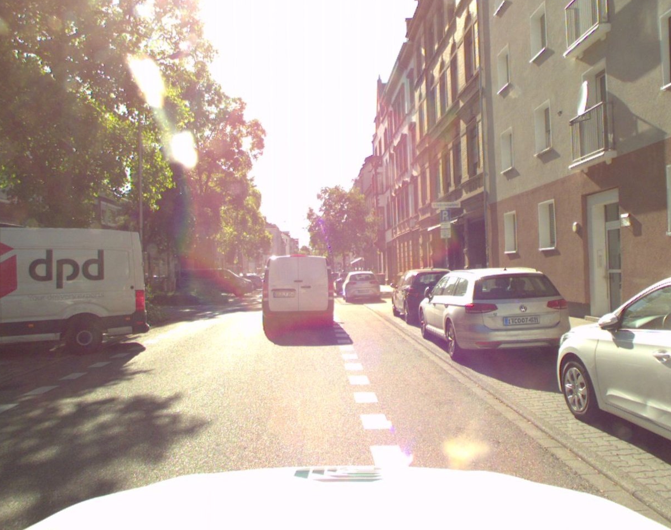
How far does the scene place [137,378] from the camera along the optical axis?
7744 mm

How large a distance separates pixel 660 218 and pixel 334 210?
99.3 feet

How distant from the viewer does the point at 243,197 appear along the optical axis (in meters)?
41.5

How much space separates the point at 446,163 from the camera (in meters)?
28.2

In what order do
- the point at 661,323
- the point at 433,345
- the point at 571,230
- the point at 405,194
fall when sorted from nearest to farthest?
the point at 661,323 → the point at 433,345 → the point at 571,230 → the point at 405,194

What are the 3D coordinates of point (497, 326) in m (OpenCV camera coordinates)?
(2.43, 0.91, 8.08)

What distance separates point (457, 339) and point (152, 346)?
6.44 meters

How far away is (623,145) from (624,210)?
1407 millimetres

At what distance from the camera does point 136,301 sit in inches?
445

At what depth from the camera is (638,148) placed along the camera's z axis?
11.2m

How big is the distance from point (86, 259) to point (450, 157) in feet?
65.0

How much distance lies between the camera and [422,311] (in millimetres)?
12047

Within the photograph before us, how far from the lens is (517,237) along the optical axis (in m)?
17.9

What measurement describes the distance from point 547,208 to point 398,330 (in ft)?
21.5

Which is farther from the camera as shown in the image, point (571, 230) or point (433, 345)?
point (571, 230)

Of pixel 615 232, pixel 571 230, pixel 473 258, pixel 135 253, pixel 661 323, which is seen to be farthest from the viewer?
pixel 473 258

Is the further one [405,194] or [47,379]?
[405,194]

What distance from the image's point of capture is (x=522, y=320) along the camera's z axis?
8.13 metres

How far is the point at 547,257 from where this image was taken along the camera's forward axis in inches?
614

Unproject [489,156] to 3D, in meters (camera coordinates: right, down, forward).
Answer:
(5.80, -4.04, 20.30)

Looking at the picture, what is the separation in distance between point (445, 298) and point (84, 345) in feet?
23.4

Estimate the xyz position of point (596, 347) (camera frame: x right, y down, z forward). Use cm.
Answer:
(238, 74, 491)

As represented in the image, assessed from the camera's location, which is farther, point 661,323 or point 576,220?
point 576,220
